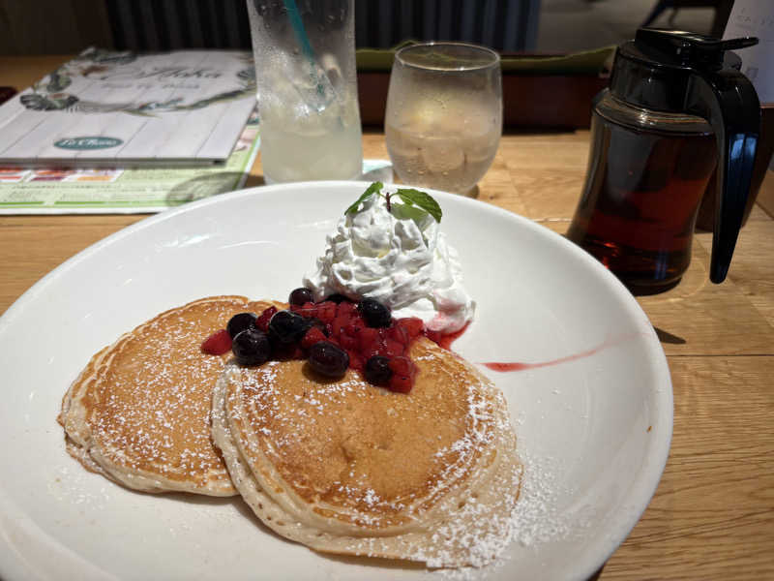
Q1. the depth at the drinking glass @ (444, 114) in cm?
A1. 42.9

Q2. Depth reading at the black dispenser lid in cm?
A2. 30.7

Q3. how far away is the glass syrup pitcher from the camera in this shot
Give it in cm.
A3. 33.6

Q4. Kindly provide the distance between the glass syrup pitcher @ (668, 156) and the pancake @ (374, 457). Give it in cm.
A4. 20.8

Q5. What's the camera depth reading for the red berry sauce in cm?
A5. 31.1

